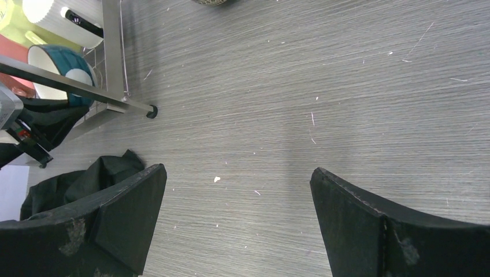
> If a crop mistakenly cut the mug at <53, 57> out of the photo, which half was removed, right or left?
left
> If a hand at the photo's centre retreats from the mug, does it go left or right?
right
> Is the black cloth at <70, 186> lost if only the left half of the frame is kept?
no
